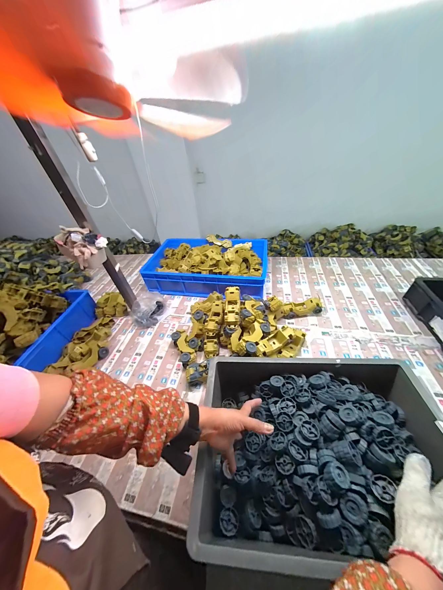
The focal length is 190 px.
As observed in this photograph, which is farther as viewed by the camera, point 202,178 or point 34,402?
point 202,178

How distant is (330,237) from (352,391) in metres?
1.840

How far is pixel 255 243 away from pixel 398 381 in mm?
885

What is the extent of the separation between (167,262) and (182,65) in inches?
30.93

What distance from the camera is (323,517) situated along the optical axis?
33.5 cm

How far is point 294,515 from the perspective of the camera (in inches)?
14.28

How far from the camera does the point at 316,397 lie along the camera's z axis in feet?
1.559

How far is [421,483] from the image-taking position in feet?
0.957

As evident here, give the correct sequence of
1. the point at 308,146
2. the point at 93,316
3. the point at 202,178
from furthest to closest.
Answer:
the point at 202,178 → the point at 308,146 → the point at 93,316

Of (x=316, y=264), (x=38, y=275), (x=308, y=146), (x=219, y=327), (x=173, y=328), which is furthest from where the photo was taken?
(x=308, y=146)

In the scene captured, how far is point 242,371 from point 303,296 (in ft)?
1.830

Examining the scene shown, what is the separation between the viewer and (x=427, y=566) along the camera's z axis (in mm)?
224

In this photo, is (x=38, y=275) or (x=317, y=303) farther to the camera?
(x=38, y=275)

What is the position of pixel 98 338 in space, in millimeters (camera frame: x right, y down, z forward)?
(-532, 187, 824)

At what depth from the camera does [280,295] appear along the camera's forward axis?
0.979 metres

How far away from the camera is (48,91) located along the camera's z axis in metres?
0.302

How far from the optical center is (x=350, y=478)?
361 millimetres

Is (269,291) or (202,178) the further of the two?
(202,178)

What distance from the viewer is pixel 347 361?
513mm

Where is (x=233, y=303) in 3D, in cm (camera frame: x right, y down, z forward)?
(4.8, 3.3, 77.7)

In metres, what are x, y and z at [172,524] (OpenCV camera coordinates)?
(-0.114, 0.532, 0.441)

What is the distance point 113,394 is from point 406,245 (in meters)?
2.348

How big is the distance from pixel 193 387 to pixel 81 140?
2.630ft
